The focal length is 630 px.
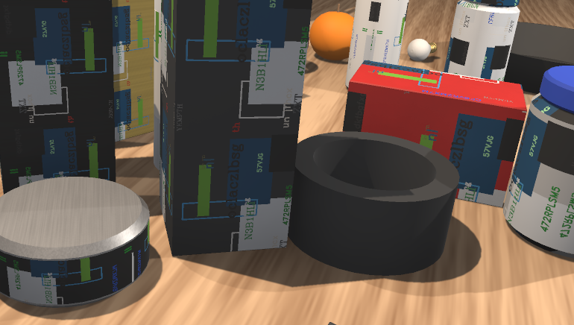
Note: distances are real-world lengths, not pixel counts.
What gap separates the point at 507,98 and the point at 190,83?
24.1cm

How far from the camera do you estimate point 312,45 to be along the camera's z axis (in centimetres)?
78.7

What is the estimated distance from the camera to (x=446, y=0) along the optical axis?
1333 mm

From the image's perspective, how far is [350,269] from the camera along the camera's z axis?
0.365 metres

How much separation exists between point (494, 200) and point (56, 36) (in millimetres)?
314

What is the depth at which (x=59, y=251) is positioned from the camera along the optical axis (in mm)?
298

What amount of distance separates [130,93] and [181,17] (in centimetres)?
20.6

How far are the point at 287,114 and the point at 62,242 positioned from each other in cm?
13.3

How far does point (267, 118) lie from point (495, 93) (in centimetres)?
19.8

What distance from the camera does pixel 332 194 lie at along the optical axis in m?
0.354

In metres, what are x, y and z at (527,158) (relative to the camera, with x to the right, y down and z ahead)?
(0.153, -0.003, 0.406)

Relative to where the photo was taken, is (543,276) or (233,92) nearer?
(233,92)

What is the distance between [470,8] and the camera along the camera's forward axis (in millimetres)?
638

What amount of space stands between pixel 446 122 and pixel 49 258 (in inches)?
11.01

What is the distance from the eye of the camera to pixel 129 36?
0.481 metres

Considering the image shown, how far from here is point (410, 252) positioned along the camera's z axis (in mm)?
363

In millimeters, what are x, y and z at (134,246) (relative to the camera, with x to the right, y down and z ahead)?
(-78, 43, 323)

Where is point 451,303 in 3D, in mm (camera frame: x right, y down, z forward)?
(90, 77, 347)

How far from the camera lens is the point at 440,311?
339 mm
